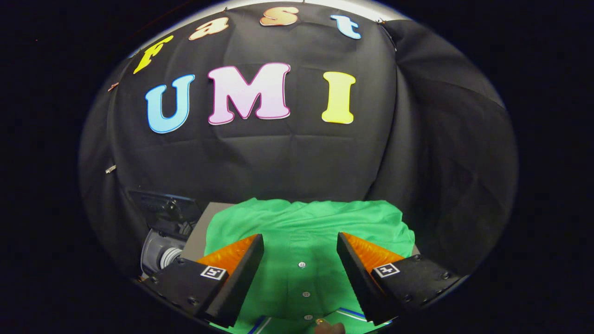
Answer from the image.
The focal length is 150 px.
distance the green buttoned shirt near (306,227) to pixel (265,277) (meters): 0.101
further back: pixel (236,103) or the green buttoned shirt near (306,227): pixel (236,103)
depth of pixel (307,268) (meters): 0.143
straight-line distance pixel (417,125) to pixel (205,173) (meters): 1.085
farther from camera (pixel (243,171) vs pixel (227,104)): pixel (243,171)
